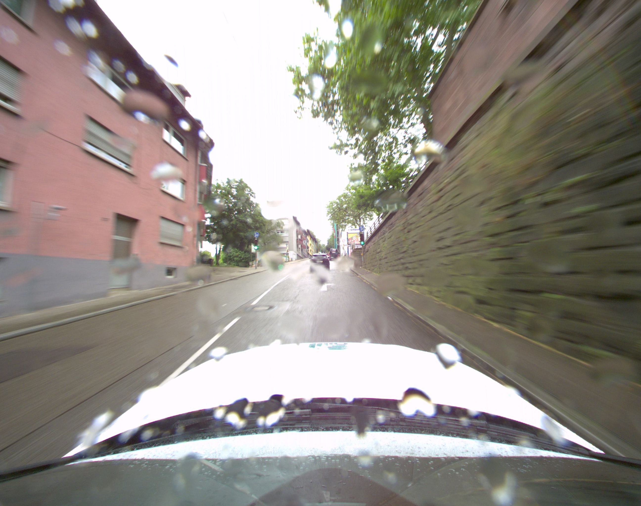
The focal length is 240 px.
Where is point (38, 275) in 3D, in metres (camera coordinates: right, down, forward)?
(-8.58, 0.72, 7.18)

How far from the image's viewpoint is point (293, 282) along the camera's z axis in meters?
12.9

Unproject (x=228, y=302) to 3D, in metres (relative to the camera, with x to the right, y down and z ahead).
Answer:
(-3.18, 1.67, 7.95)

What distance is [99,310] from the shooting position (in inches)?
283

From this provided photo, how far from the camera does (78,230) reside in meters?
8.40

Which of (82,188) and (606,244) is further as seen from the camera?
(82,188)

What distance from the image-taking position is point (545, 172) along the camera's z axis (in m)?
3.97

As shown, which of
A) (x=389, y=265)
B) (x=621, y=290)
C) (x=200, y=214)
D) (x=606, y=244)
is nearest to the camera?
(x=621, y=290)

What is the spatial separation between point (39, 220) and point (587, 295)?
41.5 feet

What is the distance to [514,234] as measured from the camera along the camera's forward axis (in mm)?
4411

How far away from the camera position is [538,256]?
3850 millimetres

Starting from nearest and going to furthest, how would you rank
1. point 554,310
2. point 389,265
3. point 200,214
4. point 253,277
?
point 554,310 < point 389,265 < point 200,214 < point 253,277

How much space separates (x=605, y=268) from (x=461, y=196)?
4.13 metres

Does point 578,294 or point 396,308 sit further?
point 396,308

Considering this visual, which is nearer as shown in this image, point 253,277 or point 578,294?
point 578,294

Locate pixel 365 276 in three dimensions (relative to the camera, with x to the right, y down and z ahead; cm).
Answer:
(257, 154, 1531)

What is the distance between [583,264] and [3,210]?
1260cm

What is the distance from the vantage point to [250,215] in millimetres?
32233

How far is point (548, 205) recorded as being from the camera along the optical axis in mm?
3846

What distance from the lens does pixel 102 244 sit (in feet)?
30.4

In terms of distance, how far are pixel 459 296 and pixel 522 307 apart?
1.93 m

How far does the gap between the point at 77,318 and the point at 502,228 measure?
35.0ft

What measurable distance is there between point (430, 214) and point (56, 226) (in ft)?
41.0
